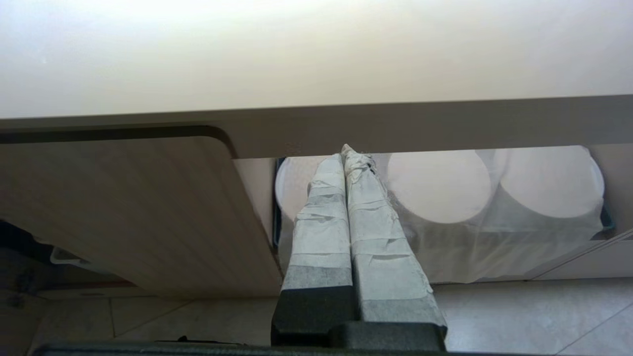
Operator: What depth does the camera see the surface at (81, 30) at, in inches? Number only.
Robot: 15.3
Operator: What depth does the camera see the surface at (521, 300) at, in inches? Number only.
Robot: 42.0
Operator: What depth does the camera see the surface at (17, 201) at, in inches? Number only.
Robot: 17.8
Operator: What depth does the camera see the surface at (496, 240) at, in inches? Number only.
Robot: 29.1
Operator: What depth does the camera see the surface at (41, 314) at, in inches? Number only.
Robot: 40.7
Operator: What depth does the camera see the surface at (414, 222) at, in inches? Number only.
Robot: 28.3
